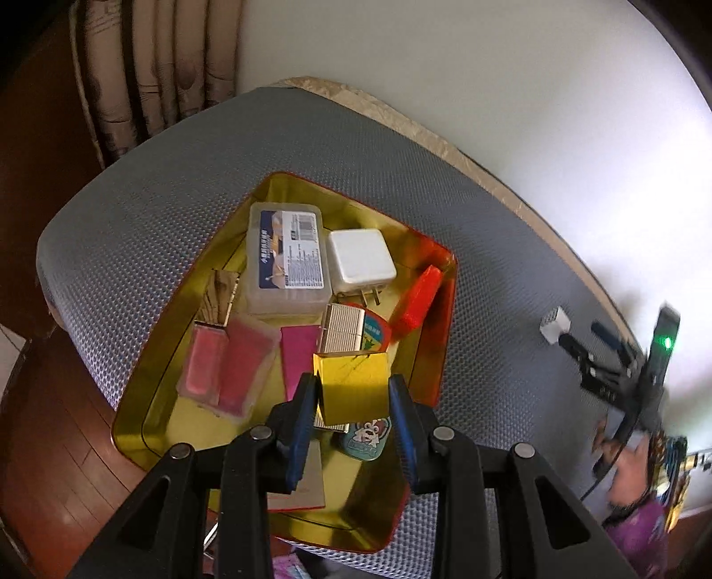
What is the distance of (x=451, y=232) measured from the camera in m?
0.309

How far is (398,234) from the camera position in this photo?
230mm

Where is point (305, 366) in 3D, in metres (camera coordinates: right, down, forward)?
(-0.033, 0.043, 0.185)

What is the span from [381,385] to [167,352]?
14.9 cm

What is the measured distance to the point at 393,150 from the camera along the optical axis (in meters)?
0.355

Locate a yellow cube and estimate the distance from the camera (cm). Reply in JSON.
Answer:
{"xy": [352, 388], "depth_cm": 10.9}

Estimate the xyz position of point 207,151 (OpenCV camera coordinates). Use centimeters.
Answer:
(-18.1, -19.0, 26.6)

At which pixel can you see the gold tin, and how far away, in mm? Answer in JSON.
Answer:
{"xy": [147, 388], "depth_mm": 139}

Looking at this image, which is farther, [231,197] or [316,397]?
[231,197]

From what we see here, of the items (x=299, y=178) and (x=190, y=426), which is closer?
(x=190, y=426)

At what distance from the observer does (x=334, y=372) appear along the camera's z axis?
10.9 centimetres

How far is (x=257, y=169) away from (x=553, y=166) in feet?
1.622

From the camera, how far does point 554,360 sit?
27.0cm

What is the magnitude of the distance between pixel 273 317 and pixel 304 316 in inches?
0.90

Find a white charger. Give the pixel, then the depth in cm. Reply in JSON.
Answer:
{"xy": [361, 261], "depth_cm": 20.9}

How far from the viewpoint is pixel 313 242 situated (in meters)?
0.201

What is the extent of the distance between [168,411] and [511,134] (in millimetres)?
608

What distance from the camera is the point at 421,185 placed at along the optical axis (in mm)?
334

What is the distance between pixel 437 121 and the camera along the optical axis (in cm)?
42.3

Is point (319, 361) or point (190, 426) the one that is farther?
point (190, 426)
